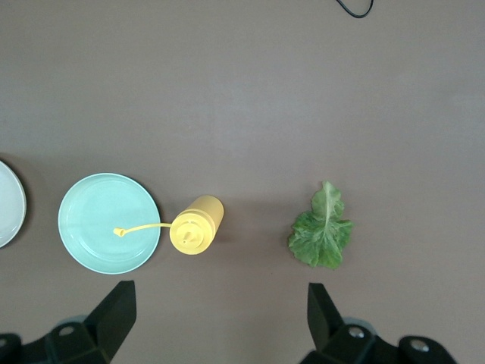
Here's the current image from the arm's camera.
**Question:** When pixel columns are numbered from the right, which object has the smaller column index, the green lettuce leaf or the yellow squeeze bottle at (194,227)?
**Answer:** the green lettuce leaf

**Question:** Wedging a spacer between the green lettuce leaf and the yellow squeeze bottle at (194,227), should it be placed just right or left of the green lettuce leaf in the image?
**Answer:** left

